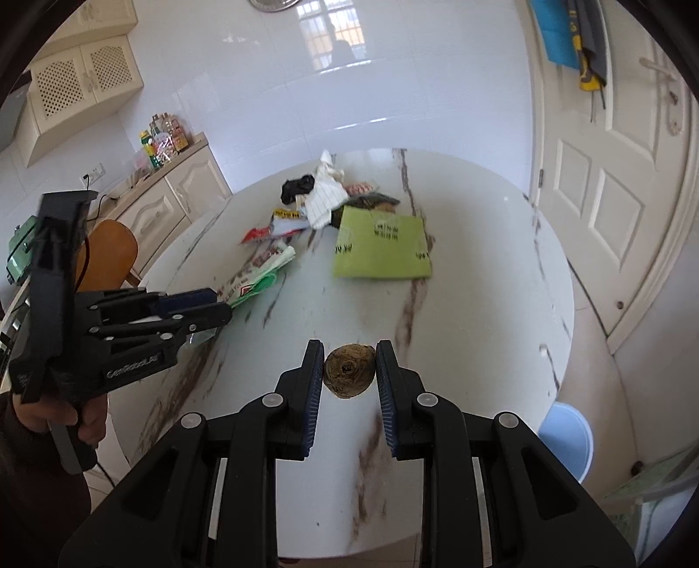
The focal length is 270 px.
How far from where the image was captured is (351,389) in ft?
0.323

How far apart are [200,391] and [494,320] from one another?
8.81 inches

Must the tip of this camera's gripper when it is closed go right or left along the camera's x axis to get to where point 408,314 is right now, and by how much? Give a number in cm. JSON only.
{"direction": "right", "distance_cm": 4.1}

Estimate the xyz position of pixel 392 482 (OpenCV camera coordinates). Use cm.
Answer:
(2.3, 10.0, 10.8)

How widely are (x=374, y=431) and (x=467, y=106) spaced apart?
1360 millimetres

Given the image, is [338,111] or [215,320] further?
[338,111]

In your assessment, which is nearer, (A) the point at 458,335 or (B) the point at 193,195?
(A) the point at 458,335

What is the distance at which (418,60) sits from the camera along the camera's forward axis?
854 millimetres

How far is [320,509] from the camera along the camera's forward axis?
104 millimetres

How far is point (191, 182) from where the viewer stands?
3.581 ft

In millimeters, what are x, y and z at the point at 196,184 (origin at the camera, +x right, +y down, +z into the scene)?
(-751, -493, 1130)

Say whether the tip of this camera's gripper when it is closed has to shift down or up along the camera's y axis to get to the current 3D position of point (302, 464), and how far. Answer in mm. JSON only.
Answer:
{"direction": "down", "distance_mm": 65}

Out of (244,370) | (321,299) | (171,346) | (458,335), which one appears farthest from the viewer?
(321,299)

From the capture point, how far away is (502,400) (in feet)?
0.394

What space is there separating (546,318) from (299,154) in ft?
4.411

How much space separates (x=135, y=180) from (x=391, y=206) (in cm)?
142.1

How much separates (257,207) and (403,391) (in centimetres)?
38.6

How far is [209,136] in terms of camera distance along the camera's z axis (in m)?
1.162

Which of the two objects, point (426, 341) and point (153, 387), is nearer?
point (426, 341)

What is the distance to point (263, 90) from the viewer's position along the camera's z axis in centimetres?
99.7

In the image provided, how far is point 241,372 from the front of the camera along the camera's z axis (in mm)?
184

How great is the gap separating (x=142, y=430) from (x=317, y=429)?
0.174 metres

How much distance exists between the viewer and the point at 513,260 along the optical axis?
18.8 cm

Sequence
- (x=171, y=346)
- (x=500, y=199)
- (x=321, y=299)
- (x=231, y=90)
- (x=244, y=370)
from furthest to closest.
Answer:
(x=231, y=90) > (x=500, y=199) > (x=321, y=299) > (x=244, y=370) > (x=171, y=346)

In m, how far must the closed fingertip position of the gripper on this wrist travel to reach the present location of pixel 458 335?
0.076

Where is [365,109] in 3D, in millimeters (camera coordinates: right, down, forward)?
(80, -800, 1060)

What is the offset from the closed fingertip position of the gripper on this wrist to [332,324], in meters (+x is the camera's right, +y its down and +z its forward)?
(-0.012, -0.007, 0.064)
